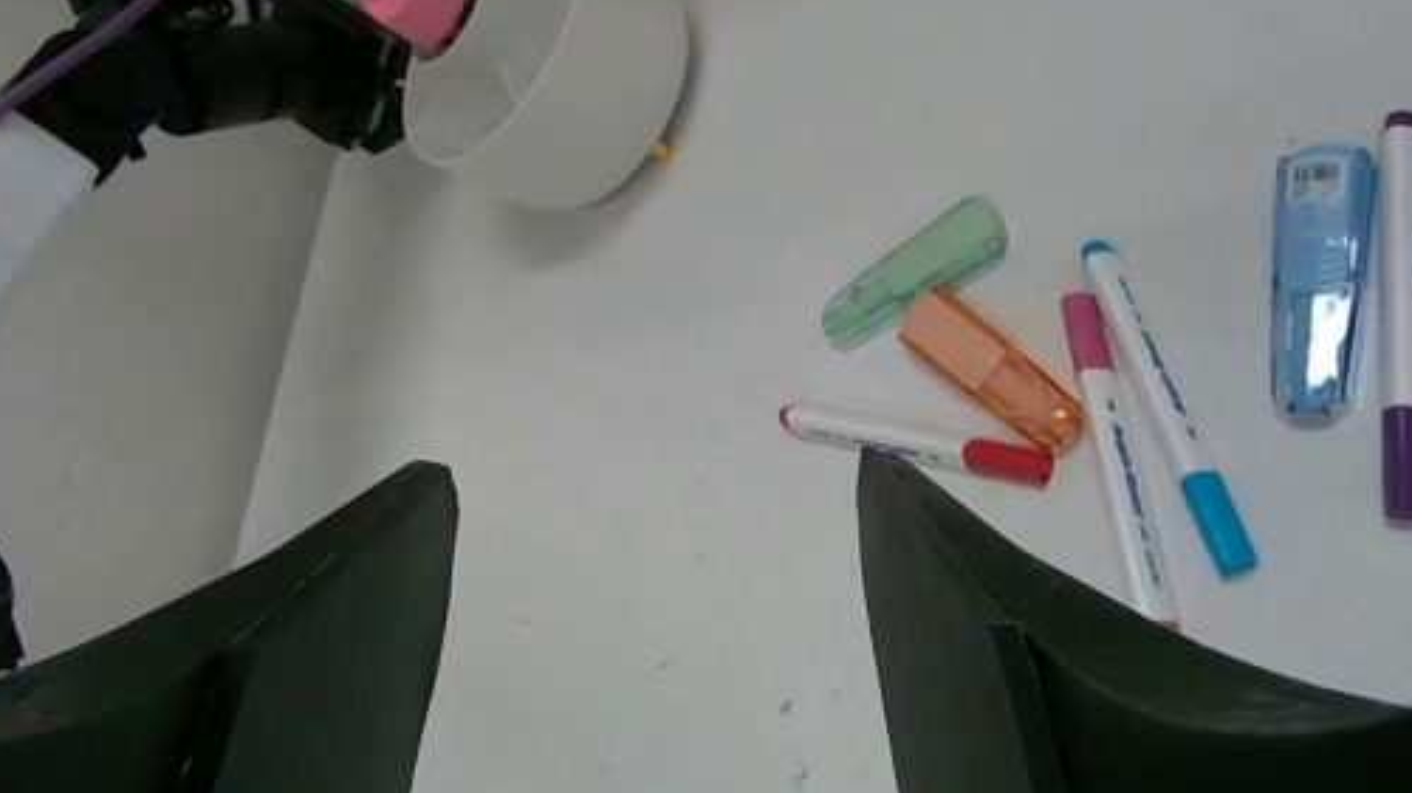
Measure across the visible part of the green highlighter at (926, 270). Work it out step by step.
Physical size ≈ 8.6 cm
Opposite edges: (832, 340), (1000, 216)
Size in pixels = √((1000 − 832)² + (340 − 216)²) = 209 px
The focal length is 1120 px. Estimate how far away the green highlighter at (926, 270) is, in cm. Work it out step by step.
Depth = focal length × physical size ÷ size in pixels = 1120 × 8.6 ÷ 209 = 46.1 cm
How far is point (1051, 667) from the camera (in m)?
0.08
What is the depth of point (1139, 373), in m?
0.37
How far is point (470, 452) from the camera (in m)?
0.64
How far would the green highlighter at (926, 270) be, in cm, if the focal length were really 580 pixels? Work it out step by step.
Depth = focal length × physical size ÷ size in pixels = 580 × 8.6 ÷ 209 = 23.9 cm
